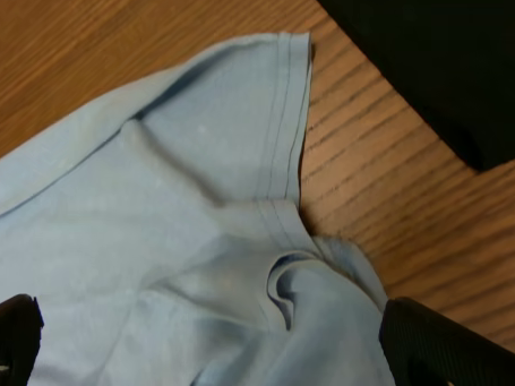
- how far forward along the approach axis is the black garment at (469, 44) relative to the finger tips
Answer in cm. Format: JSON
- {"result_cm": 10.2}
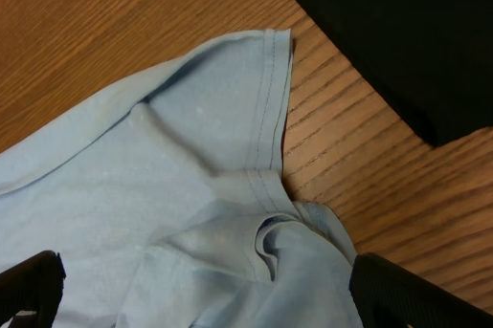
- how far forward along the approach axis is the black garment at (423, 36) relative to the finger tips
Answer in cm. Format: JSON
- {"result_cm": 10.3}
